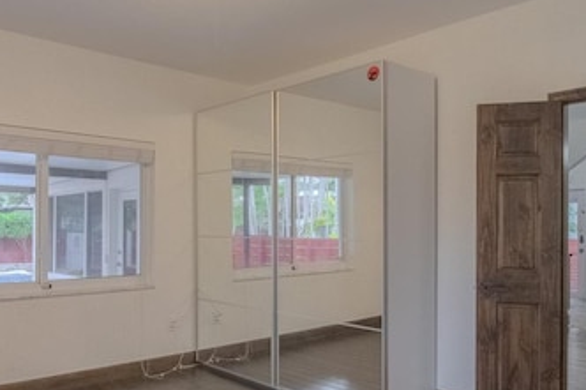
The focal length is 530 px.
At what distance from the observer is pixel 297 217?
15.1 ft

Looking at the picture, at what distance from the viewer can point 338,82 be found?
167 inches

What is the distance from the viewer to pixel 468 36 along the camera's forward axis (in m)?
4.21

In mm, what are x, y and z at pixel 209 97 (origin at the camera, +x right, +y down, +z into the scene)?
(-908, -1014, 5571)

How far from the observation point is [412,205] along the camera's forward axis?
404 cm

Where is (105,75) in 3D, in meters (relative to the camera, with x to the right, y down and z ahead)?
(-1.72, -1.09, 4.70)

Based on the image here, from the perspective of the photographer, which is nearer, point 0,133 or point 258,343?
point 0,133

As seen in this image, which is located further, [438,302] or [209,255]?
[209,255]

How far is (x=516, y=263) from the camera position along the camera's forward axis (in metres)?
3.73

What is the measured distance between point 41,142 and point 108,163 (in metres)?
0.72

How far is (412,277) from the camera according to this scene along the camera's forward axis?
3.99 meters

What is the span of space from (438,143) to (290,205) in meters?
1.28

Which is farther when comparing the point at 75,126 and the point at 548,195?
the point at 75,126

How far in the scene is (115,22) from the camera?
3949 mm

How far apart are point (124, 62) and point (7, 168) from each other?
147cm

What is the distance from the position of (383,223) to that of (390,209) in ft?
0.39

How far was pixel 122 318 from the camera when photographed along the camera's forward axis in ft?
15.3

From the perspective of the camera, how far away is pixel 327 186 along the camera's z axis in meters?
4.33

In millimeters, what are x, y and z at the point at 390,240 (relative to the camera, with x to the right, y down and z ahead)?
(667, 333, 3797)

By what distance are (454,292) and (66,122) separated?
3465 mm

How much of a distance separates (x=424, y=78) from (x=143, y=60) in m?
2.53
